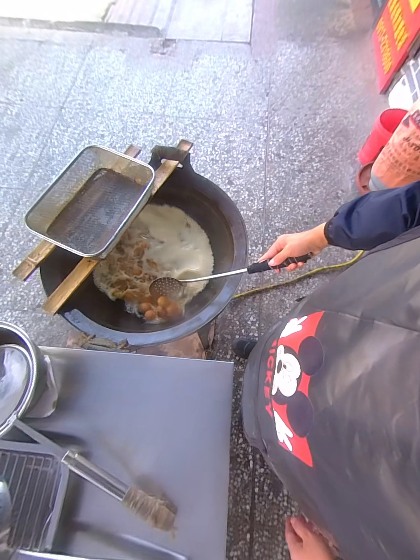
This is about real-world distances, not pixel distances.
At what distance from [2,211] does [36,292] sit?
2.170 ft

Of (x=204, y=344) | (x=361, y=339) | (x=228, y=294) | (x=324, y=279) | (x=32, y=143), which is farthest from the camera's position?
(x=32, y=143)

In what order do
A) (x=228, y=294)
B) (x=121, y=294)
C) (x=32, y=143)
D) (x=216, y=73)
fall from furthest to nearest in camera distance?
(x=216, y=73) > (x=32, y=143) > (x=121, y=294) > (x=228, y=294)

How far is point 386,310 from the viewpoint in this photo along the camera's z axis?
19.0 cm

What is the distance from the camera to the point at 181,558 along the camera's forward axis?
425 mm

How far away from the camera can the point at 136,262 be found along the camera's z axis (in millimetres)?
908

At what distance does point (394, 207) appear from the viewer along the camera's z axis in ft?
1.212

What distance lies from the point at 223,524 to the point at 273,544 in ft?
2.776

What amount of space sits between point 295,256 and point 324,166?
151.4 cm

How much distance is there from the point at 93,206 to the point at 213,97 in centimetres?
173.6

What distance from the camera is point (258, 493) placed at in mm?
1109

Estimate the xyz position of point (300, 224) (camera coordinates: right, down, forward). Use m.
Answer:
(0.571, -0.349, 1.562)

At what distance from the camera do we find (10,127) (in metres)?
1.921

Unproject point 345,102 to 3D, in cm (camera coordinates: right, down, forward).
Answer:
(105.8, -138.5, 194.0)

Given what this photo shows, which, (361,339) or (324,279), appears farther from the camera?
(324,279)

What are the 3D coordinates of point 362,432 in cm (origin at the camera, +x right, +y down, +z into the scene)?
(11.0, 11.0, 17.9)

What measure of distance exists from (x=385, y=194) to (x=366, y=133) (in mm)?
1893

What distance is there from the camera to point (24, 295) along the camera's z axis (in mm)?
1434

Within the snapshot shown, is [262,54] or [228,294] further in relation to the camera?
[262,54]

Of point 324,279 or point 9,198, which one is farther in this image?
point 9,198

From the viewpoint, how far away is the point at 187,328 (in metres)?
0.663

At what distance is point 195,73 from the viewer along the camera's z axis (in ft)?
6.742

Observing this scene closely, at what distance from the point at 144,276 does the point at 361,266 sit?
0.743 metres
